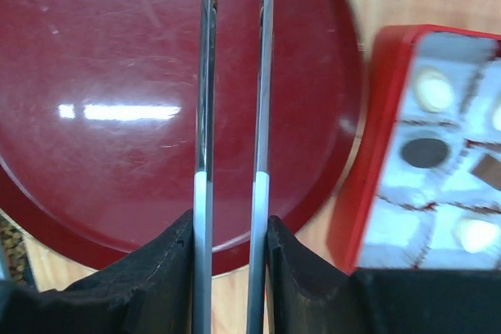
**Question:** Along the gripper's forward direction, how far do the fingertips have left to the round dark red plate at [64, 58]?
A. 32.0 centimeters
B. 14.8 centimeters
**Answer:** B. 14.8 centimeters

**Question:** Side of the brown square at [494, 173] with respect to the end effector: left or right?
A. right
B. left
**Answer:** A. right

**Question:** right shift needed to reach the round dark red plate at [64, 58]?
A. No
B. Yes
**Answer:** A. No

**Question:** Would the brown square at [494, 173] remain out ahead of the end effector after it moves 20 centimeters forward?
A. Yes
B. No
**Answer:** B. No

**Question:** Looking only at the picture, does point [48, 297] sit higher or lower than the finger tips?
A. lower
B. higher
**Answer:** A. lower

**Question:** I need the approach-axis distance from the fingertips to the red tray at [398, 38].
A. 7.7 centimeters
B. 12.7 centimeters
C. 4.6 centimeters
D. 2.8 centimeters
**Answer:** B. 12.7 centimeters

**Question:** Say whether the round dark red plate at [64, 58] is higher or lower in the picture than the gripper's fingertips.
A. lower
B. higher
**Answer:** B. higher

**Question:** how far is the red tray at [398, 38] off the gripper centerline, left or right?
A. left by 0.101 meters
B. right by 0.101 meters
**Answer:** B. right by 0.101 meters

